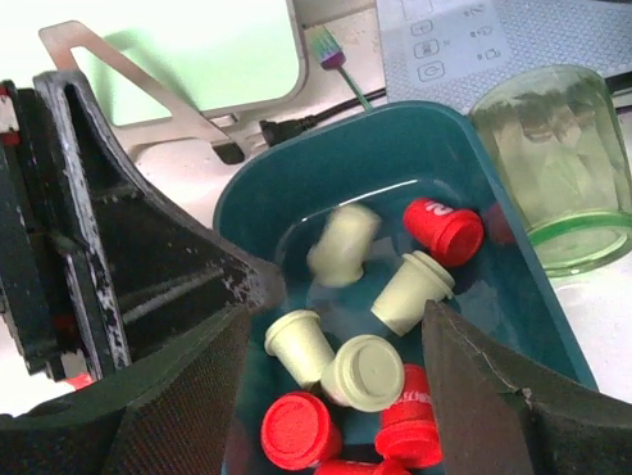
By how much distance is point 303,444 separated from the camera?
0.781ft

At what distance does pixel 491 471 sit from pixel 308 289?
25.6 centimetres

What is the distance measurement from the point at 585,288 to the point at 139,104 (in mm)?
362

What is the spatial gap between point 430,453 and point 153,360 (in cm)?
17.9

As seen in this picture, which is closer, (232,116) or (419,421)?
(419,421)

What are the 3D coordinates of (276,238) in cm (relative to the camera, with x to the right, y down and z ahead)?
(-2.8, 0.1, 35.9)

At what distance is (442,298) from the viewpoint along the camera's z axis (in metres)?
0.29

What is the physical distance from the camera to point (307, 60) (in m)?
0.37

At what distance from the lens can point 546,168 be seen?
0.25m

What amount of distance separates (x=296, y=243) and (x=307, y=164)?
0.189 feet

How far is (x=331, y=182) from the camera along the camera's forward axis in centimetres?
34.9

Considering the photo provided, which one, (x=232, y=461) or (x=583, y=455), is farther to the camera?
(x=232, y=461)

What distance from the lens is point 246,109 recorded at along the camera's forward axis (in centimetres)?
40.0

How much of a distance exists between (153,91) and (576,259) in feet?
1.06

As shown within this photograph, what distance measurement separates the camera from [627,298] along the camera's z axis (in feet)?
0.86

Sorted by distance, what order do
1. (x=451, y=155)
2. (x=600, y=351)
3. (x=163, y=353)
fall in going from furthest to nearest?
(x=451, y=155)
(x=600, y=351)
(x=163, y=353)

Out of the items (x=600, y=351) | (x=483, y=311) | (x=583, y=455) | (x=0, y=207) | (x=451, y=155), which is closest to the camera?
(x=583, y=455)

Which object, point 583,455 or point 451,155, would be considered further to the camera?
point 451,155

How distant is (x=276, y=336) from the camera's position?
0.29 meters

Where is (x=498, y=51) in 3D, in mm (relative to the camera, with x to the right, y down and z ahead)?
(121, -123, 333)

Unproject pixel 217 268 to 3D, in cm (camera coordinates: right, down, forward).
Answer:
(-3.7, 1.2, 19.0)

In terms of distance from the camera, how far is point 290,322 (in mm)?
287

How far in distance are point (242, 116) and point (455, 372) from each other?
0.35 metres
